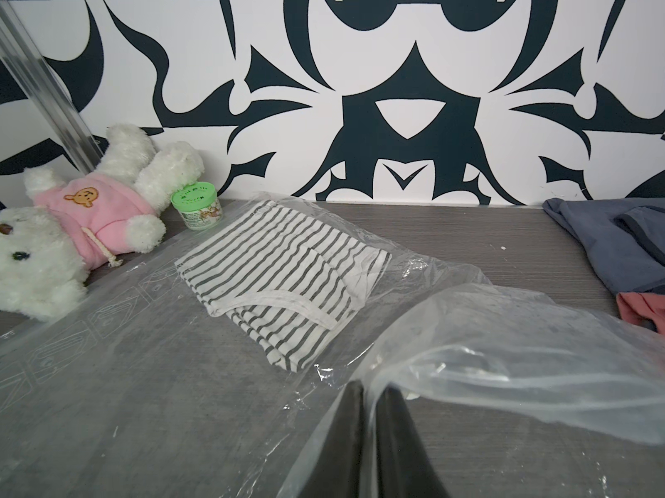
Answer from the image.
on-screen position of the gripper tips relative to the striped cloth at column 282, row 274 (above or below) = Below
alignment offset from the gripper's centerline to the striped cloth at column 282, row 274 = Left: 11.9 cm / down: 13.5 cm
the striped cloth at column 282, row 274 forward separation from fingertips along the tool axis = 28.1 cm
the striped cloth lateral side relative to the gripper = Left
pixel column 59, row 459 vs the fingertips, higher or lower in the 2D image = Lower
